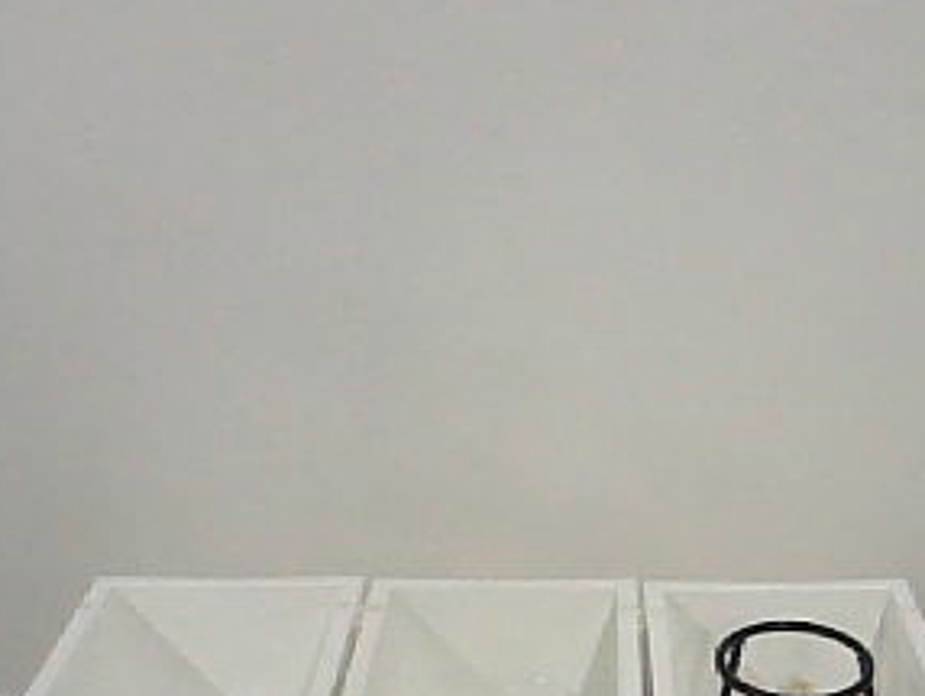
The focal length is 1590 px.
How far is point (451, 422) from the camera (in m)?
0.95
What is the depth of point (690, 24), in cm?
85.4
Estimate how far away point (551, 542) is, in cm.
98.0
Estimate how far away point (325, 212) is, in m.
0.89
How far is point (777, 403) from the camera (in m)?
0.94
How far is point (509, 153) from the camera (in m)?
0.89
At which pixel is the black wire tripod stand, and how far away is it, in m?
(729, 678), 0.933 m
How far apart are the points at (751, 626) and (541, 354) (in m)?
0.20
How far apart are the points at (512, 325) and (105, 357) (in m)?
0.24
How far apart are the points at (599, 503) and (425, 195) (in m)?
0.21
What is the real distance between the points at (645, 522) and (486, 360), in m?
0.14
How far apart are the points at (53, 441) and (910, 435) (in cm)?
51.1
